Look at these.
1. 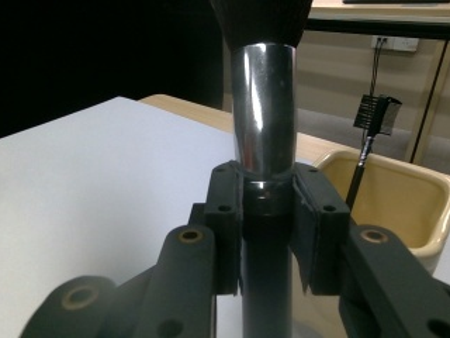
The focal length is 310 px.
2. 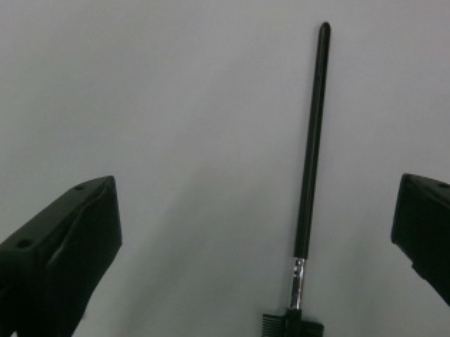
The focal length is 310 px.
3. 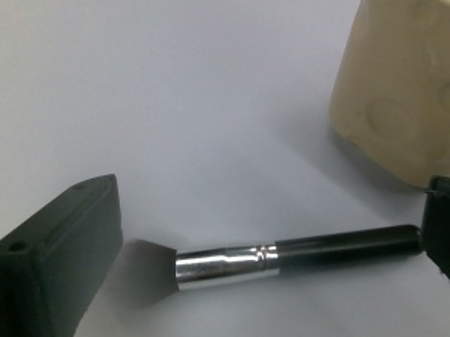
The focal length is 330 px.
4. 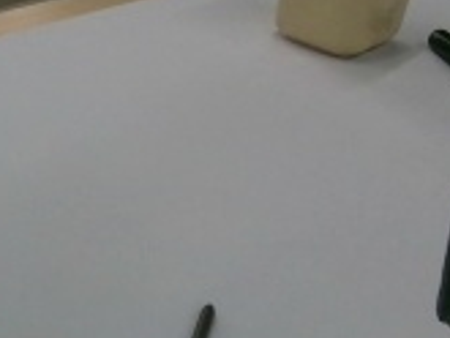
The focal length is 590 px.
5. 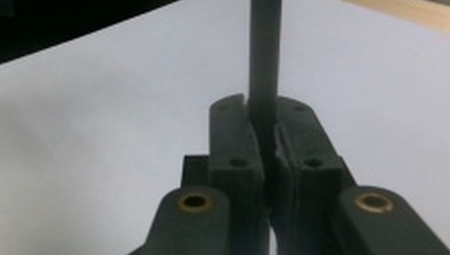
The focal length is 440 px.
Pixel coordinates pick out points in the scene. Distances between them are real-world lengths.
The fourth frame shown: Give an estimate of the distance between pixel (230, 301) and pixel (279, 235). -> The actual distance between pixel (230, 301) and pixel (279, 235) is close to 52 millimetres.
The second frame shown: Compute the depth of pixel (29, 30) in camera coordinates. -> Seen from the camera, pixel (29, 30) lies at a depth of 157 millimetres.
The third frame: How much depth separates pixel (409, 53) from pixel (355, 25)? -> The depth of pixel (355, 25) exceeds that of pixel (409, 53) by 21 millimetres.
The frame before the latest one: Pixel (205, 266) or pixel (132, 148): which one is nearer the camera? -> In the depth comparison of pixel (205, 266) and pixel (132, 148), the closer one is pixel (205, 266).
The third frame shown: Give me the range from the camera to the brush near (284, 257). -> The range from the camera to the brush near (284, 257) is 164 millimetres.
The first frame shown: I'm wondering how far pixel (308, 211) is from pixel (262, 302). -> The vector from pixel (262, 302) to pixel (308, 211) has a length of 32 millimetres.
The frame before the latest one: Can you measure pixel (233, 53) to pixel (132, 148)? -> As the crow flies, pixel (233, 53) to pixel (132, 148) is 160 millimetres.
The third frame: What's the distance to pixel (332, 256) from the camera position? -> In camera coordinates, pixel (332, 256) has a depth of 164 millimetres.
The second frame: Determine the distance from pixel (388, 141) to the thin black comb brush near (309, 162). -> The actual distance between pixel (388, 141) and the thin black comb brush near (309, 162) is close to 40 millimetres.
